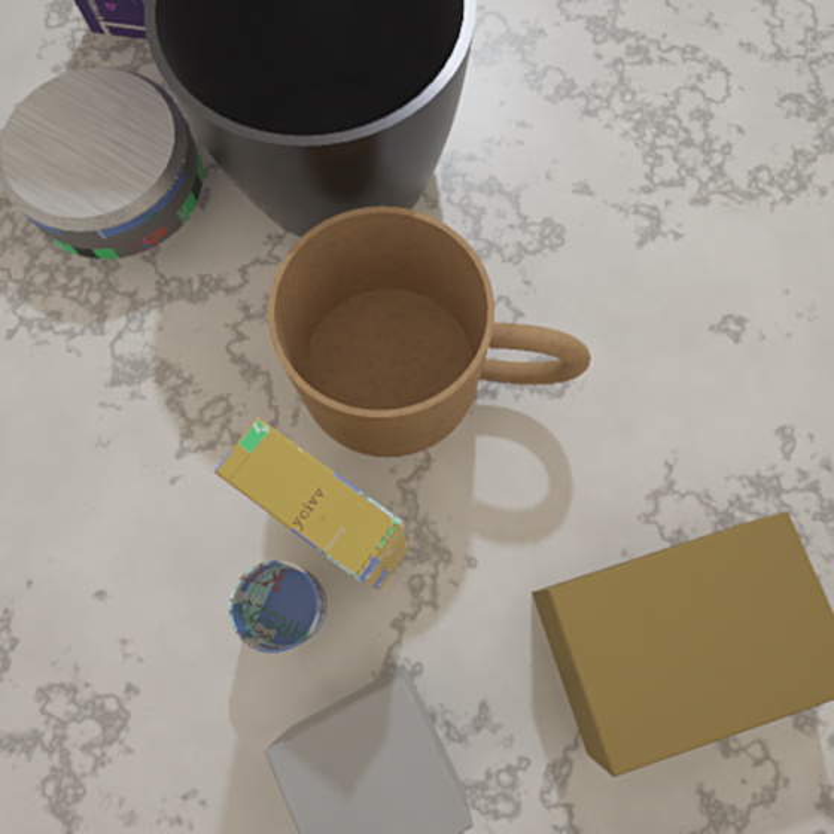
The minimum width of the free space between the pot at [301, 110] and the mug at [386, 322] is 1.2 centimetres.
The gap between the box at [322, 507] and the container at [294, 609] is 1.0 centimetres.
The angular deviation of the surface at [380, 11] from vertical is 10°.
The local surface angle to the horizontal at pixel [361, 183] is 84°.
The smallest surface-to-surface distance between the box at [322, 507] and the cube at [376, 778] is 3.1 centimetres.
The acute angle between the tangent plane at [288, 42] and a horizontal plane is 78°.
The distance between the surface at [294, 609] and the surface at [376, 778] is 7.8 centimetres.
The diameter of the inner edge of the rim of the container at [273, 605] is 3.2 centimetres.
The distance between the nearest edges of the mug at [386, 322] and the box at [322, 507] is 2.0 centimetres.
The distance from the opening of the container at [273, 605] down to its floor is 2.5 centimetres.
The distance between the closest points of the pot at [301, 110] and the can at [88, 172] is 1.2 centimetres.
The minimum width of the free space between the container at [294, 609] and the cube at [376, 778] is 2.6 centimetres.
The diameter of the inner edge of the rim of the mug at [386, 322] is 7.7 centimetres.
